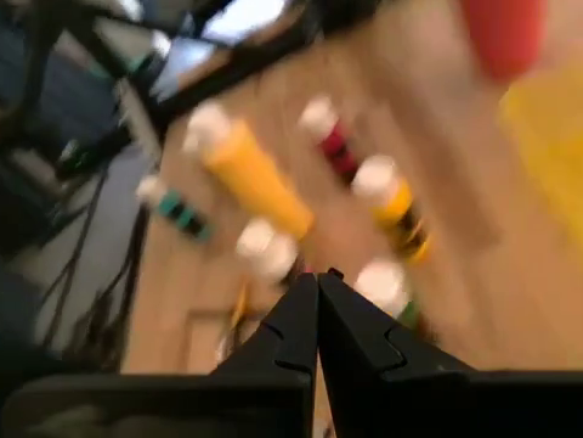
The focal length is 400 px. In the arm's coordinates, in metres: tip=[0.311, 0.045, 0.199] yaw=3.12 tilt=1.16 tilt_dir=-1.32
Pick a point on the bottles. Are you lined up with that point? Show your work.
Bottles: at (247, 170)
Going straight down, the gripper lands: below the picture
Offset right in the picture ≈ -0.103 m
Offset up in the picture ≈ 0.195 m
Picture right, in the arm's axes = (cos(yaw), sin(yaw)) = (cos(3.12), sin(3.12)) = (-1.000, 0.022)
Picture up, in the arm's axes = (-sin(yaw), cos(yaw)) = (-0.022, -1.000)
Move = offset right * picture right + offset up * picture up = -0.103 * (-1.000, 0.022) + 0.195 * (-0.022, -1.000) = (0.099, -0.197) m
New position = tip + move = (0.311, 0.045) + (0.099, -0.197) = (0.410, -0.152) m
Length of the move = sqrt(0.099^2 + (-0.197)^2) = 0.220 m
Lined up (within 0.02 m)? 0.220 >= 0.02, so no
